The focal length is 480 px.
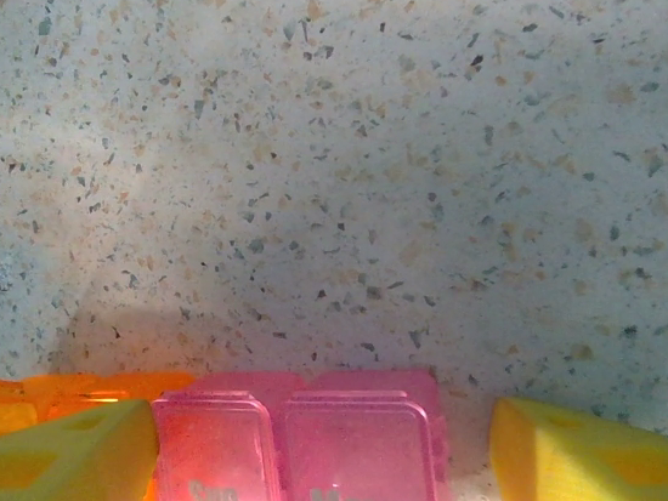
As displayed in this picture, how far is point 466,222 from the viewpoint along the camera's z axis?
0.313 ft

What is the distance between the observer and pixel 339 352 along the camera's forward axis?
10.5cm

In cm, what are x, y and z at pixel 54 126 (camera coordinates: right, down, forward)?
(-7.6, -3.4, 12.5)

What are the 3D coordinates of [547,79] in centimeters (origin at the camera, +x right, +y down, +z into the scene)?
(4.0, -3.2, 8.9)

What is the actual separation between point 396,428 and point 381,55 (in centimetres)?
7.2

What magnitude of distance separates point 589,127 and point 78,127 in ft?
0.393

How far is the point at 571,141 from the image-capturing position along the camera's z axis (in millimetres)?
89

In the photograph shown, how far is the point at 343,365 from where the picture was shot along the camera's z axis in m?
0.105

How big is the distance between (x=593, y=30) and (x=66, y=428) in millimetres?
114

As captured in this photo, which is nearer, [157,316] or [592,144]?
[592,144]

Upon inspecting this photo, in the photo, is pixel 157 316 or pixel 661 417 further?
pixel 157 316

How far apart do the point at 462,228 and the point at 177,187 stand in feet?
0.220

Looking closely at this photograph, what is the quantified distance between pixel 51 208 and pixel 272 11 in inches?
3.14

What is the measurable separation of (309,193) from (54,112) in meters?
0.077

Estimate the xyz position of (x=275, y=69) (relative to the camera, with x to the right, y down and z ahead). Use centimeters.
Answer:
(-1.3, -4.0, 10.5)

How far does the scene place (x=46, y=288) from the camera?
0.129 meters

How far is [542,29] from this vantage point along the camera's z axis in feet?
0.292

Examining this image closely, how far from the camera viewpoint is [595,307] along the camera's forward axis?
9.0cm

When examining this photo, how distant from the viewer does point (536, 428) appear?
77 millimetres

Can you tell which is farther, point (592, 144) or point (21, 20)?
point (21, 20)

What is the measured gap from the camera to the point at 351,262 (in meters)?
0.103
